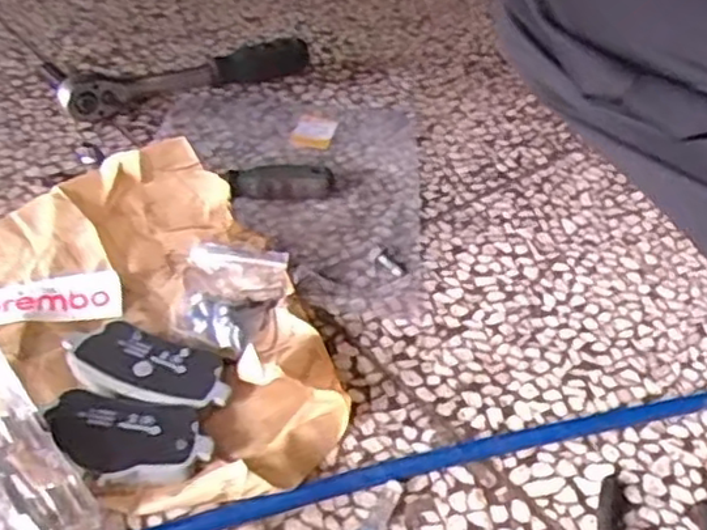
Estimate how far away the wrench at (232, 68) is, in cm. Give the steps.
Opposite edges: (59, 102), (310, 60)
Real size across the view ~ 24.9 cm
Size in pixels = sqrt((310 - 59)**2 + (102 - 60)**2) = 254 px
Focal length ~ 810 px
Depth = focal length * real size / size in pixels = 810 * 24.9 / 254 = 79.4 cm
